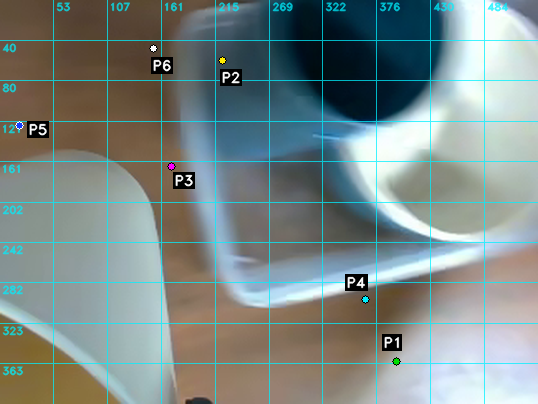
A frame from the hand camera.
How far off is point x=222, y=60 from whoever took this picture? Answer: Somewhere near 348mm.
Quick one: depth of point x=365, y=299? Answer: 462mm from the camera.
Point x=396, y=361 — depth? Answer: I'd estimate 467mm.
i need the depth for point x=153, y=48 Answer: It's about 419mm away.
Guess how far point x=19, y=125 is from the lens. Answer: Roughly 380mm from the viewpoint.
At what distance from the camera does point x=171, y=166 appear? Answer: Its depth is about 415mm.
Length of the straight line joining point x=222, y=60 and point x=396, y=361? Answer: About 288mm, straight-line.
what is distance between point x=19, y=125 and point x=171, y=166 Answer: Straight line: 118mm.
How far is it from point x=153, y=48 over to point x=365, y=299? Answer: My estimate is 266mm.
